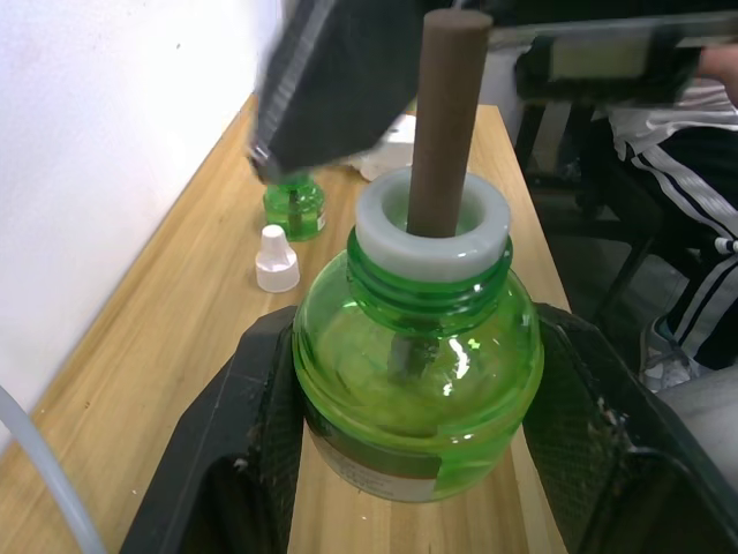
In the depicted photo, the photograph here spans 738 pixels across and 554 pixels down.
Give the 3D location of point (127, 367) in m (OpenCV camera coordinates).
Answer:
(-0.133, 0.051, 0.247)

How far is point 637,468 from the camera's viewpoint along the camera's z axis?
0.056m

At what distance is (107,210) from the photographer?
27.0cm

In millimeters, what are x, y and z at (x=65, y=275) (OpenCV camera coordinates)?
(-160, 0, 236)

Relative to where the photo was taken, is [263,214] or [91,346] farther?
[263,214]

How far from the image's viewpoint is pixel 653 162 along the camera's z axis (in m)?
0.845

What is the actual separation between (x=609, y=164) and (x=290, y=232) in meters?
0.811

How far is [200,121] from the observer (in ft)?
1.307

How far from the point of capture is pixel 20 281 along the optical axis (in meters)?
0.207

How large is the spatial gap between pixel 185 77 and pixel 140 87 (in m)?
0.072

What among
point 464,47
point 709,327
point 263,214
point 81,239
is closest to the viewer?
point 464,47

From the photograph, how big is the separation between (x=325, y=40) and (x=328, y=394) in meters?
0.054

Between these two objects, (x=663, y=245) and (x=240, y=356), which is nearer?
(x=240, y=356)

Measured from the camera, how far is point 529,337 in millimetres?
74

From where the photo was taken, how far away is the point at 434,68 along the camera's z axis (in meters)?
0.053

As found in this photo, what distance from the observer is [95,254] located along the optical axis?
0.851 ft

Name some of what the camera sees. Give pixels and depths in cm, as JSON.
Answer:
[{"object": "white cap", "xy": [277, 257], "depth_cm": 28.8}, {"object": "small bottle", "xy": [415, 380], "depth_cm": 6.6}]

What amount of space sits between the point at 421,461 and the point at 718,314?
38.37 inches
